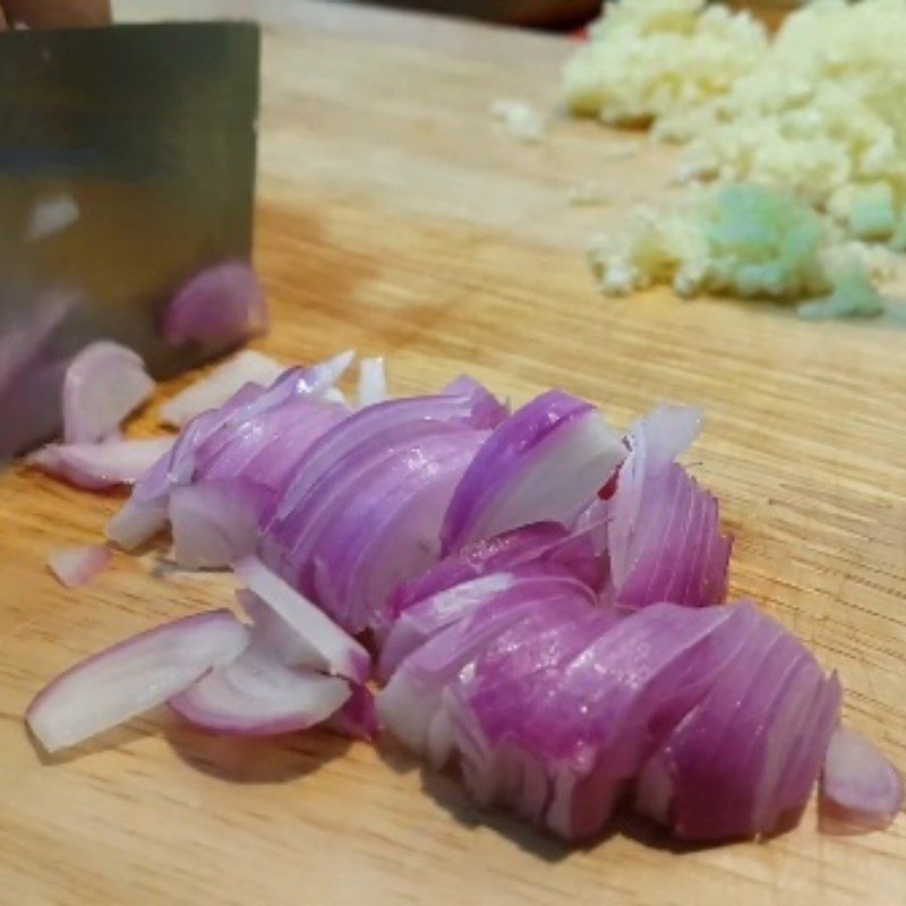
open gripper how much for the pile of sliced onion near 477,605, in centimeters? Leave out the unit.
4.6
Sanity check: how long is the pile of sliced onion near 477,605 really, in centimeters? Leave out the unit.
9.6
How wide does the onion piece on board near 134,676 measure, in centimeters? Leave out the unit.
0.8
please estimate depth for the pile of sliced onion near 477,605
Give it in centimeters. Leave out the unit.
27.5
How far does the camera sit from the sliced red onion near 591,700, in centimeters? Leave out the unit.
26.0
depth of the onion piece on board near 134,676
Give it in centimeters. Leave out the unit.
28.0
